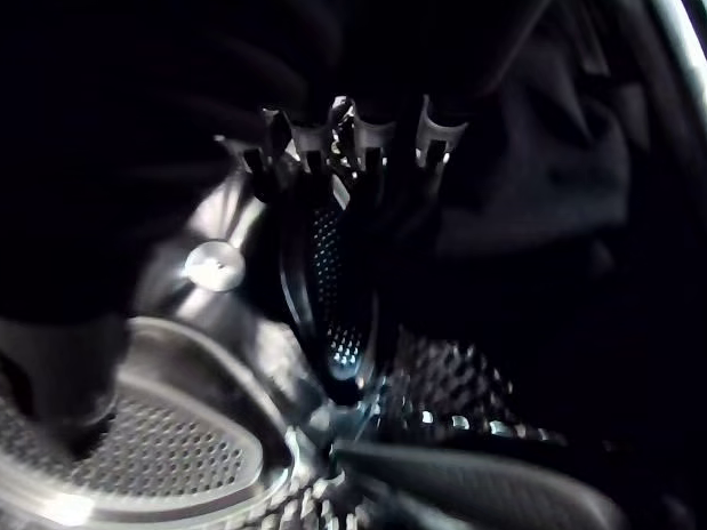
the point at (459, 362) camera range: 10.1 cm.
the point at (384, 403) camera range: 11.7 cm.
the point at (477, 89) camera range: 8.4 cm.
